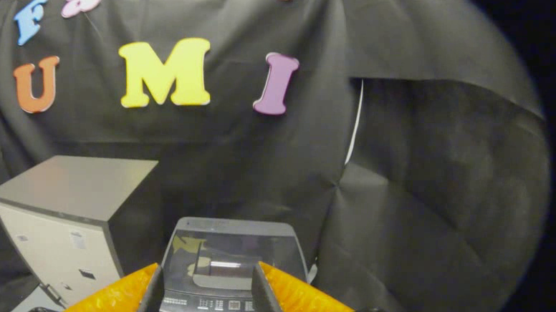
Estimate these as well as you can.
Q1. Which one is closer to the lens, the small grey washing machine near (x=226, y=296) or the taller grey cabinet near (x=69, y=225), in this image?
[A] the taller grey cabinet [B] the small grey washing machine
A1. A

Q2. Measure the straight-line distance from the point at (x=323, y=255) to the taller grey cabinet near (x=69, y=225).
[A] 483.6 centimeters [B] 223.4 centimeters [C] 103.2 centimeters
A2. C

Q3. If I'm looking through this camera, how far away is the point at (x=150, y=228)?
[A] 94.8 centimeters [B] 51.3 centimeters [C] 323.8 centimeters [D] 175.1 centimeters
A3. B

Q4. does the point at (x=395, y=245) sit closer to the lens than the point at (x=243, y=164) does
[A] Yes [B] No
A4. A

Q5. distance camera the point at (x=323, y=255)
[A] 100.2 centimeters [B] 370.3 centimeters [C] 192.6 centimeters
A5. A

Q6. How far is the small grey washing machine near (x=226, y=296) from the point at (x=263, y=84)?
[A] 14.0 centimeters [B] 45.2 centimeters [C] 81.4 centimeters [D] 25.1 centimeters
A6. C

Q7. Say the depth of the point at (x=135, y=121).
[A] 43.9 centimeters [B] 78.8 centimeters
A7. B

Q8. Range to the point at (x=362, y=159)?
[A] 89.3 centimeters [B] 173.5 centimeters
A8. A

